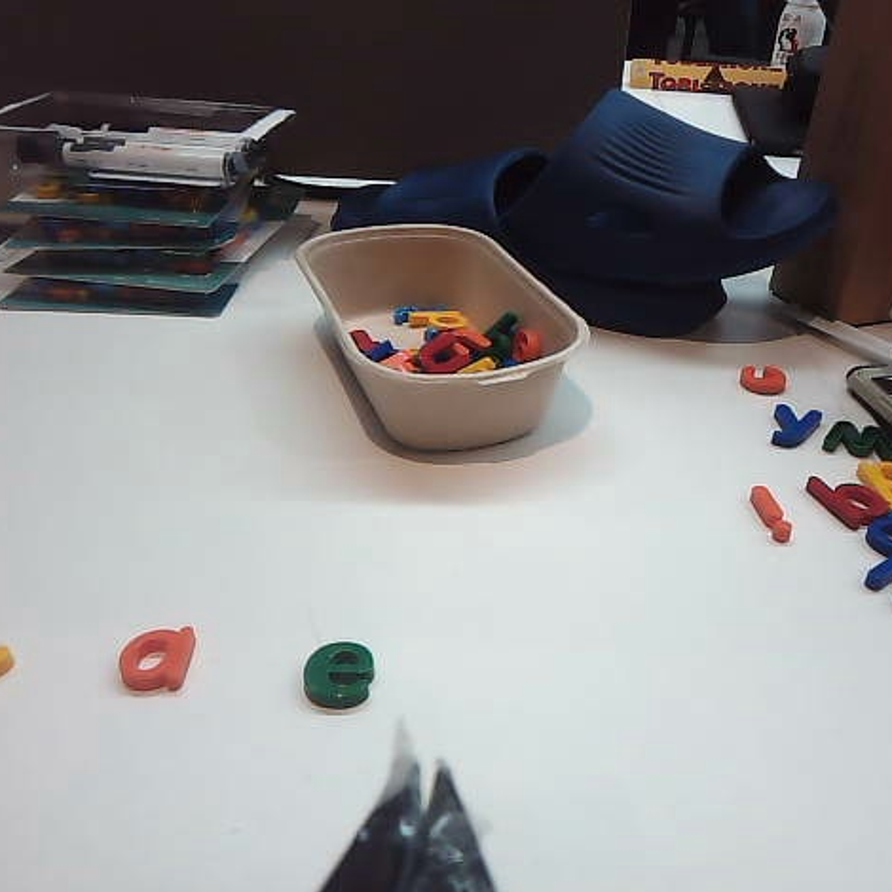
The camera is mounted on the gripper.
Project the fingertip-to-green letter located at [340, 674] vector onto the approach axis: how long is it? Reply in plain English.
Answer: About 13.7 cm.
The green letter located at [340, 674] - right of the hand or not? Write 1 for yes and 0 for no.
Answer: 0
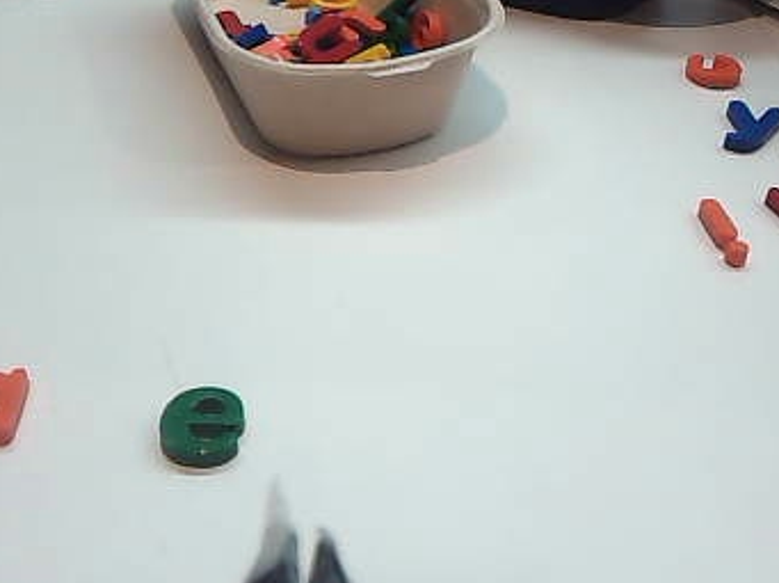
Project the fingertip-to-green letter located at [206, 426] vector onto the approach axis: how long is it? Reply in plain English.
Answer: About 13.6 cm.
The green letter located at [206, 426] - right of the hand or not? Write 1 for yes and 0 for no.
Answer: 0
